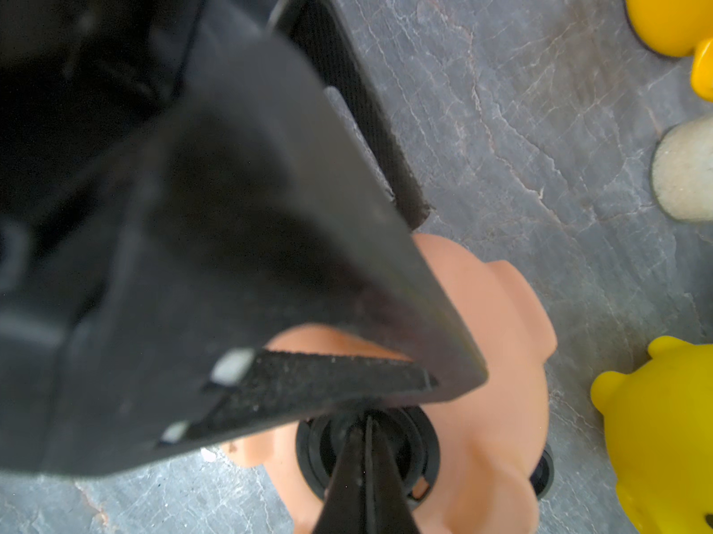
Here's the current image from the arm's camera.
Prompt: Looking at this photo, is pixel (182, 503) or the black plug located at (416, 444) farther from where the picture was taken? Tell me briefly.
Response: Probably pixel (182, 503).

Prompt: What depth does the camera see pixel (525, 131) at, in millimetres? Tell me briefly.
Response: 188 mm, roughly.

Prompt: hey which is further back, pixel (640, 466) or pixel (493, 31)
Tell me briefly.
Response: The more distant is pixel (493, 31).

